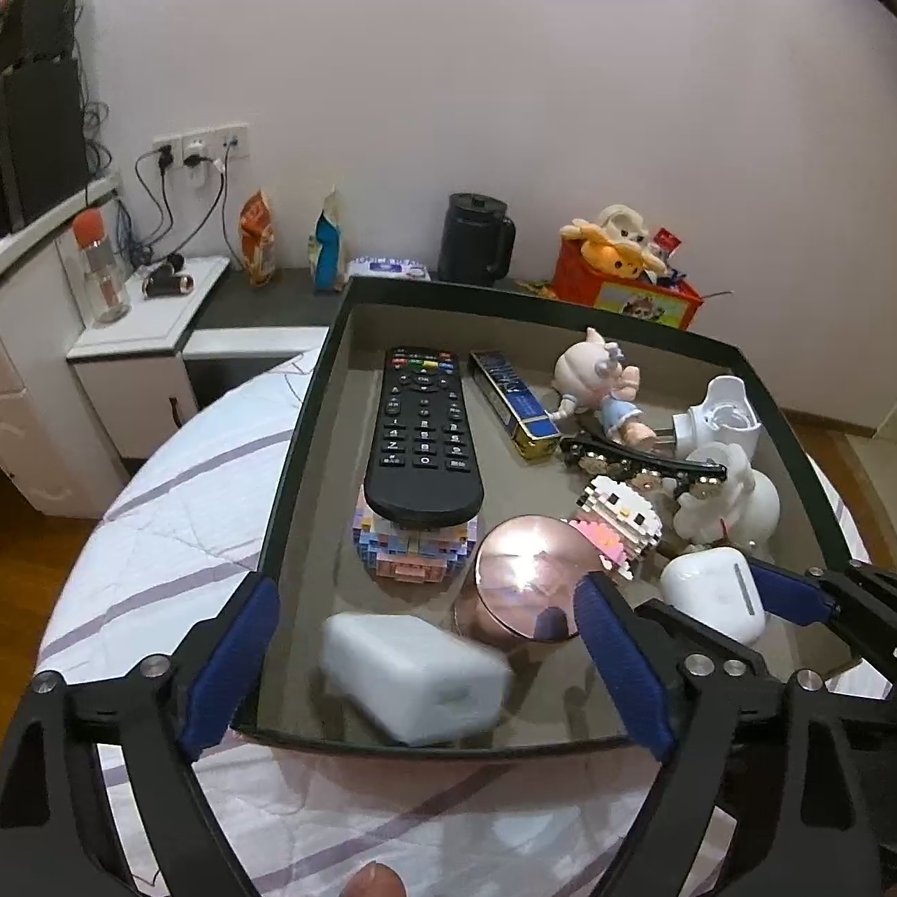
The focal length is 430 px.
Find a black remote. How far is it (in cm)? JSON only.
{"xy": [423, 471], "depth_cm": 16.5}
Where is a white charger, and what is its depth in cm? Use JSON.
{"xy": [426, 683], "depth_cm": 10.6}
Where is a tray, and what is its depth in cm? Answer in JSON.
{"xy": [558, 708], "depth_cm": 14.8}
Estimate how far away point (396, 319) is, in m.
0.254
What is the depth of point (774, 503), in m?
0.178
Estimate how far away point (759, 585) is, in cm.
12.7
